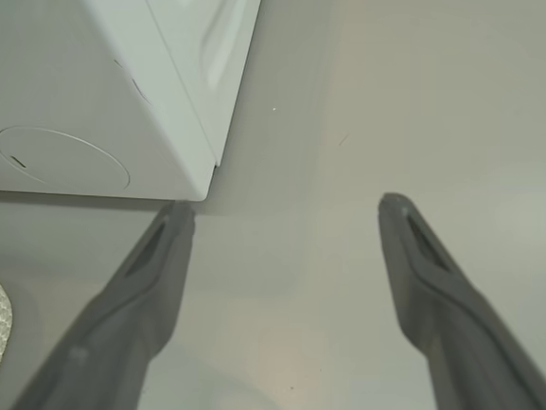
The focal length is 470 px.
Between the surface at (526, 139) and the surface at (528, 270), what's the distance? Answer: 13.4 centimetres.
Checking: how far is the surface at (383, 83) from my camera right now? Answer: 49.9 centimetres.
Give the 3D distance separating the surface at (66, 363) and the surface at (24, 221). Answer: 47.1 centimetres.
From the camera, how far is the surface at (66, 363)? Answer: 7.1 centimetres.
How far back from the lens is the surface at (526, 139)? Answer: 44.2 centimetres.
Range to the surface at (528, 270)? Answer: 38.6 centimetres.
